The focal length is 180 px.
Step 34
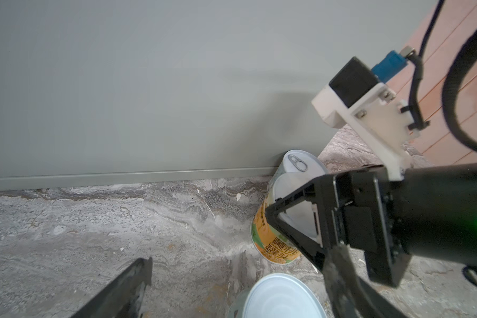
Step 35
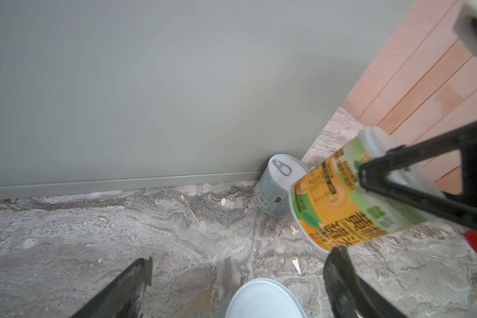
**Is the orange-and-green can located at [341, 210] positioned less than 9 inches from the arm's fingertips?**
yes

